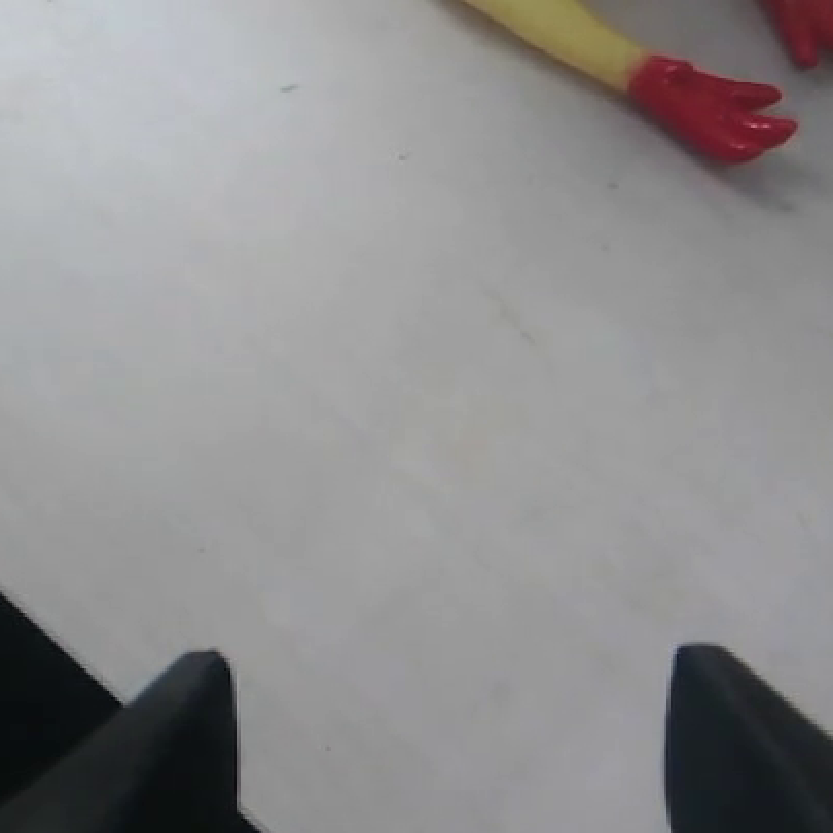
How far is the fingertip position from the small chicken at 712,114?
approx. 219 millimeters
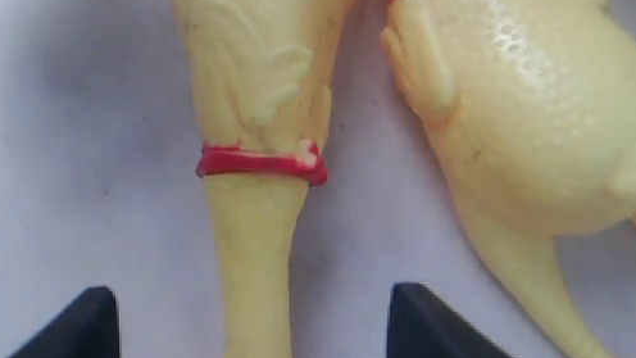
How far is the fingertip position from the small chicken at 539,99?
approx. 150 millimeters
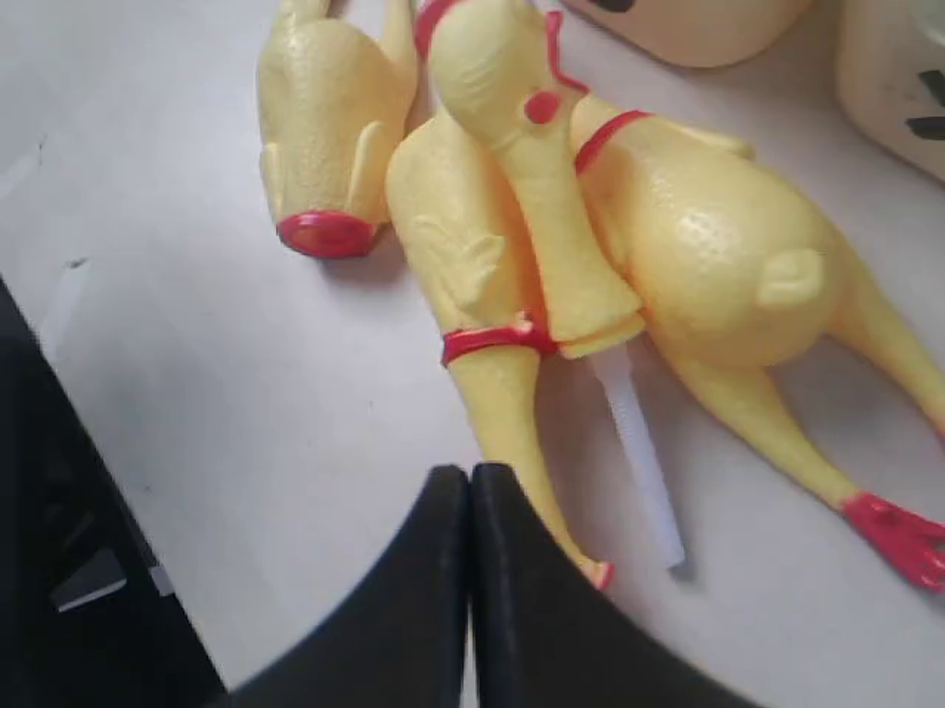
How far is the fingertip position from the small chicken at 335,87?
approx. 302 millimeters
